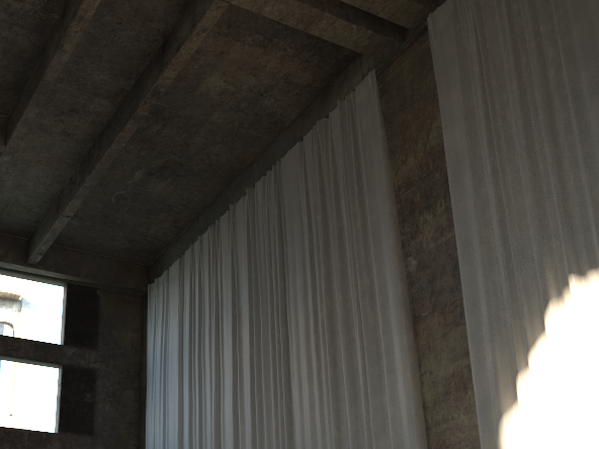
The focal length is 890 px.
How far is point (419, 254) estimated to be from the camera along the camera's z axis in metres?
10.8

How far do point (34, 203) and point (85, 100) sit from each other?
3318 mm

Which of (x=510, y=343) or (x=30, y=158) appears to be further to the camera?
(x=30, y=158)

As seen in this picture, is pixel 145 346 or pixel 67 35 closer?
pixel 67 35

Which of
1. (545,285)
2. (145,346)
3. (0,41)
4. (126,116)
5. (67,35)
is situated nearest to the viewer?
(545,285)

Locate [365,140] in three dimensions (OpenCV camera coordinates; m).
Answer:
(0.88, -1.11, 12.14)

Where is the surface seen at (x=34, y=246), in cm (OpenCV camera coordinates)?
(-503, 41, 1676)

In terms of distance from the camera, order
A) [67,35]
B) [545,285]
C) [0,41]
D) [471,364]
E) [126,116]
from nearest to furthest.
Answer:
[545,285] < [471,364] < [67,35] < [0,41] < [126,116]

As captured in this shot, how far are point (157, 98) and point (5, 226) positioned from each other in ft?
18.5

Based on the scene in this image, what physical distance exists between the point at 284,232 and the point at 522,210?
4.86m

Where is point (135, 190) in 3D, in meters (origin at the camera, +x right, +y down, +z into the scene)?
(-2.95, -0.60, 16.00)

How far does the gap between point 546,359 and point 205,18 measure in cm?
605

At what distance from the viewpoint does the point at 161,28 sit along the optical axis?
40.8 feet

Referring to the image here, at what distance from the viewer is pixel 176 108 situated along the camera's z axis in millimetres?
13992

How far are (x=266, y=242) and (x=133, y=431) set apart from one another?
18.5 ft

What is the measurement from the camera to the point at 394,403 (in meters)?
10.3

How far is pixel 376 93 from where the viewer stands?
12156mm

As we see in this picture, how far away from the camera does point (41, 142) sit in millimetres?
14557

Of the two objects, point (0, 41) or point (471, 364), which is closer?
point (471, 364)

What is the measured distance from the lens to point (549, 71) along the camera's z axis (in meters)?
9.48

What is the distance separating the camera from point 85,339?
57.1 feet

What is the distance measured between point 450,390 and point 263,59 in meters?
5.80

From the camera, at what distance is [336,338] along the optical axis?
1170 centimetres
